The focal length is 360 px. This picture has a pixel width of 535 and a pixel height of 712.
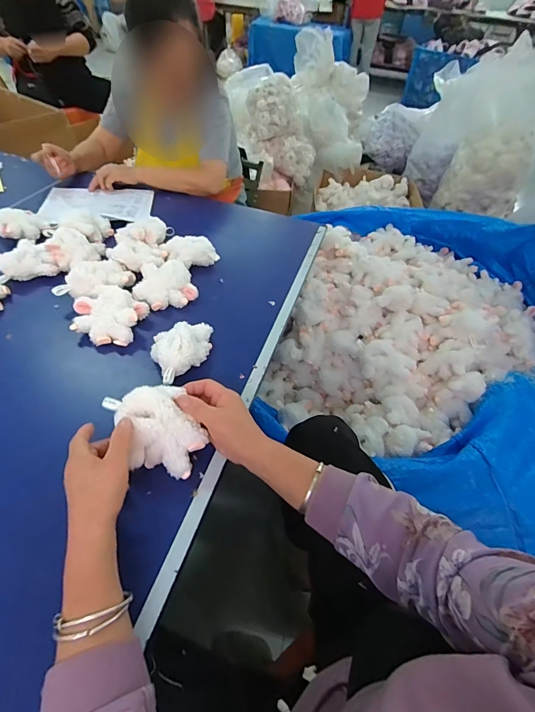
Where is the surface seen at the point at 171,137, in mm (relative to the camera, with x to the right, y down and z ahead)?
(-290, -664, 1103)

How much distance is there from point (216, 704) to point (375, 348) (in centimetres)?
69.6

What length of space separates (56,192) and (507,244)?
1.477 m

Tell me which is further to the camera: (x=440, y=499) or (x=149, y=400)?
(x=440, y=499)

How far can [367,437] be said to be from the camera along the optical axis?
0.774 meters

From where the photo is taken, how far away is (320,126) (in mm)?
1792

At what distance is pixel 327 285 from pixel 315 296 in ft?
0.262

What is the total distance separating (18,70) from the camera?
180.7 centimetres

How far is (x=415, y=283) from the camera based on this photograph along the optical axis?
1.065 metres

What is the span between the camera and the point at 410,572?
0.378 meters

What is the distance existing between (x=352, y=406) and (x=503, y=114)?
1228 mm

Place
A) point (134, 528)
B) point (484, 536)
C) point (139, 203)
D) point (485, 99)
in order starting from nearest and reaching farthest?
point (134, 528)
point (484, 536)
point (139, 203)
point (485, 99)

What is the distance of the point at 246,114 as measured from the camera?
5.684 ft

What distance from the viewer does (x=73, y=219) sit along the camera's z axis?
30.33 inches

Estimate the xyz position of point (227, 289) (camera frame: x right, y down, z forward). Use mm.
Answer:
(-83, -137, 751)

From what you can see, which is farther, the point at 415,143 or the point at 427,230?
the point at 415,143

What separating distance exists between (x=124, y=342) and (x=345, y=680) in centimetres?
54.5

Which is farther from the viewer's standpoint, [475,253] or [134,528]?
[475,253]

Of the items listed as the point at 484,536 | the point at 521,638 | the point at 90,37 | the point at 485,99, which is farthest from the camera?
the point at 90,37

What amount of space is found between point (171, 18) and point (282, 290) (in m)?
0.683

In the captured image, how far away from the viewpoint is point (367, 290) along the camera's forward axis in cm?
101.1

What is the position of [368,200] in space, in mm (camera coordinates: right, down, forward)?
(460, -713, 1661)

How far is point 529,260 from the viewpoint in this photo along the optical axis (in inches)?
50.65
